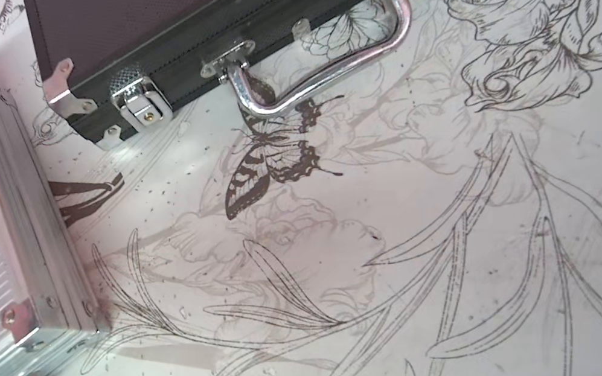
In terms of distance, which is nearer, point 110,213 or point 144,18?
point 144,18

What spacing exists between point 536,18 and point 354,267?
0.512ft

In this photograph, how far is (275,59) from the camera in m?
0.266

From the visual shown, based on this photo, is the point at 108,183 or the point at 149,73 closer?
the point at 149,73

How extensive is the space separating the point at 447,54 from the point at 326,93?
65 mm

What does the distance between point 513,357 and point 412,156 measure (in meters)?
0.096

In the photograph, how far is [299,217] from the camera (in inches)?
9.13

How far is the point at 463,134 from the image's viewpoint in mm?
238

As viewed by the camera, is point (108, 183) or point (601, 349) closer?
point (601, 349)

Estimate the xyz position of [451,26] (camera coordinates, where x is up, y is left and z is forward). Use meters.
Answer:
(0.084, -0.079, 0.260)

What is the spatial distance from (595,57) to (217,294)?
0.714 feet

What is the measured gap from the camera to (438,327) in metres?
0.209

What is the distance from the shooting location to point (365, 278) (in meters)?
0.219

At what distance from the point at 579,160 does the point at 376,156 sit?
8.6 cm

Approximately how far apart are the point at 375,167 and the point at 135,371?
0.555 feet

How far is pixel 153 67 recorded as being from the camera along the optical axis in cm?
22.1

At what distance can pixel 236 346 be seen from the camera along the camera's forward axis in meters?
0.212

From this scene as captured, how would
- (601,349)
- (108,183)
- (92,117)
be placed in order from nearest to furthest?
(601,349), (92,117), (108,183)

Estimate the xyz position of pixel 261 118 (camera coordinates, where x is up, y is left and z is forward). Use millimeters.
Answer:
(39, 25, 246)

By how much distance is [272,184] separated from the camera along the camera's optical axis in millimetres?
240

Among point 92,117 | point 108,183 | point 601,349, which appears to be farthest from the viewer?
point 108,183

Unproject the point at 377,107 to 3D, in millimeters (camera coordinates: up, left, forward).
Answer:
(42, -39, 249)

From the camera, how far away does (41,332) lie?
164 mm
